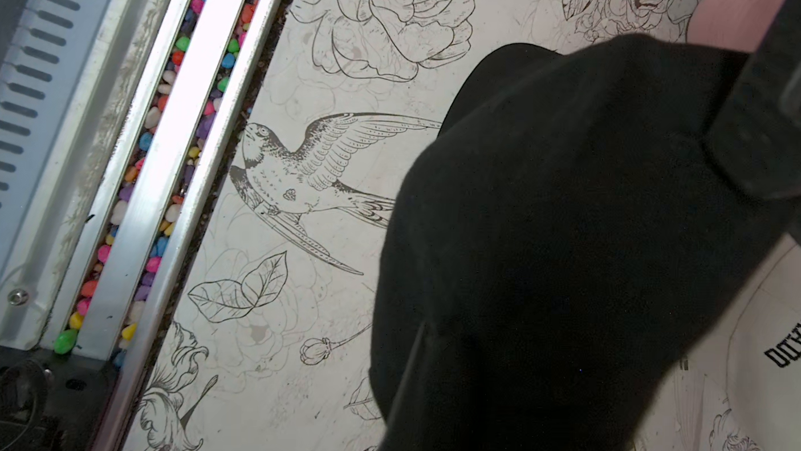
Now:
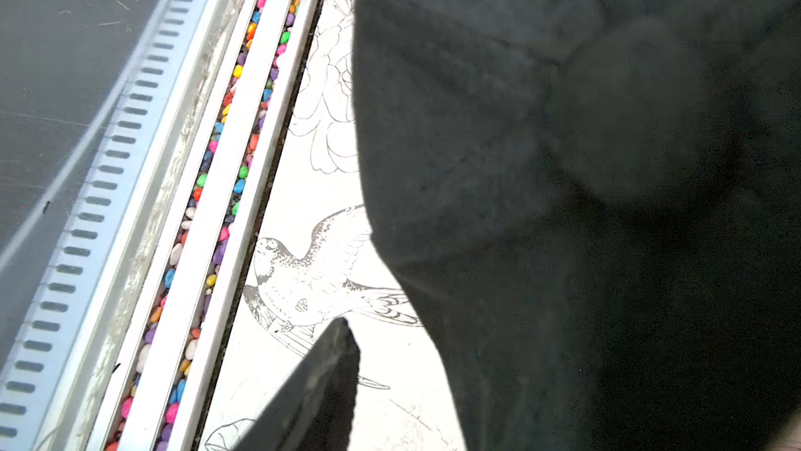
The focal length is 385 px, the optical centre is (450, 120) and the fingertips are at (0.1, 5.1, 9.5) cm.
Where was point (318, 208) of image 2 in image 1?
[315, 107]
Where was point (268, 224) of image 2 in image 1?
[259, 110]
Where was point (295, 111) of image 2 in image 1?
out of view
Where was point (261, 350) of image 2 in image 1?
[245, 224]
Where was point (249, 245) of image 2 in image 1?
[236, 124]
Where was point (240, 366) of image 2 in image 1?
[222, 235]
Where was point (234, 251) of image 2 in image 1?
[220, 128]
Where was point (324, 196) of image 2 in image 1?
[322, 95]
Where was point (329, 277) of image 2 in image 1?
[319, 174]
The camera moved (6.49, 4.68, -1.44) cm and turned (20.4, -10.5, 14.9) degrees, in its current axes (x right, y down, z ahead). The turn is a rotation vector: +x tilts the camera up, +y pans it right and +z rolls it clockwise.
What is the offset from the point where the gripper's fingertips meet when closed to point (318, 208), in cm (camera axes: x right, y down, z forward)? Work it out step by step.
Match in image 1: (315, 107)
Lens distortion: small
Without the rotation = (315, 107) rotated by (-20.4, 10.5, -14.9) degrees = (403, 272)
Parallax in x = 403 - 318 = 85 px
Pixels from centre = 403 - 450 = -47 px
Depth = (focal length · move right - pixels from centre · move ahead) / parallax = (385 · 6.49 - (-47) · (-1.44)) / 85 = (2498.65 - 67.68) / 85 = 2430.97 / 85 = 28.6 cm
Right of the camera ≈ -9.8 cm
Down from the camera ≈ 6.1 cm
From the fingertips = (right, down, depth) - fingertips = (-9.8, 6.1, 28.6) - (0.1, 5.1, 9.5) = (-9.9, 1.0, 19.1) cm
Between the fingers? no
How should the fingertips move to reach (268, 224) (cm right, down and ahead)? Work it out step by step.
Match in image 1: (259, 110)
Lens distortion: small
Without the rotation = (259, 110) rotated by (-20.4, 10.5, -14.9) degrees = (351, 289)
Parallax in x = 351 - 268 = 83 px
Pixels from centre = 351 - 450 = -99 px
Depth = (focal length · move right - pixels from centre · move ahead) / parallax = (385 · 6.49 - (-99) · (-1.44)) / 83 = (2498.65 - 142.56) / 83 = 2356.09 / 83 = 28.4 cm
Right of the camera ≈ -13.4 cm
Down from the camera ≈ 7.2 cm
From the fingertips = (right, down, depth) - fingertips = (-13.4, 7.2, 28.4) - (0.1, 5.1, 9.5) = (-13.5, 2.1, 18.9) cm
Between the fingers? no
